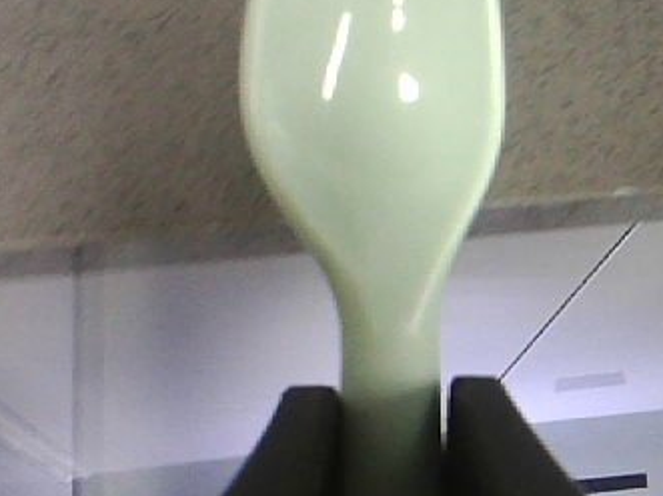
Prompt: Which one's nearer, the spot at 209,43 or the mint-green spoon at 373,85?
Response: The mint-green spoon at 373,85.

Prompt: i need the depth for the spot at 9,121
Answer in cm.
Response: Approx. 44.7 centimeters.

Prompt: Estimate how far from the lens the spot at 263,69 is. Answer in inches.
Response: Approx. 5.1 inches.

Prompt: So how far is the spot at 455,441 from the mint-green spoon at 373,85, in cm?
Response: Approx. 5.1 centimeters.

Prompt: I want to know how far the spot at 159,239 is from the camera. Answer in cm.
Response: Approx. 43.9 centimeters.

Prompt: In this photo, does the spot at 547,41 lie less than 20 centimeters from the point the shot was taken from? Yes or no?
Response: No.

